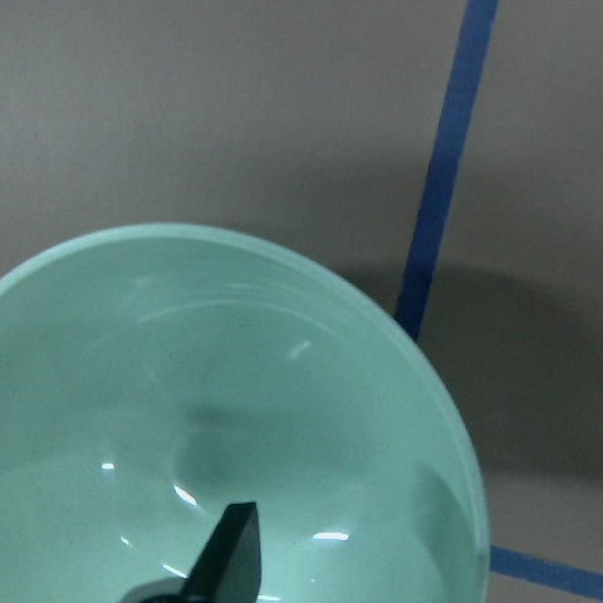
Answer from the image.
the green bowl at x=210, y=377 horizontal offset from tool tip: Left 0.072 m
Wrist image vertical direction from the gripper's centerline for the green bowl at x=210, y=377: Up
remaining TCP advance to the green bowl at x=210, y=377: 0.039 m
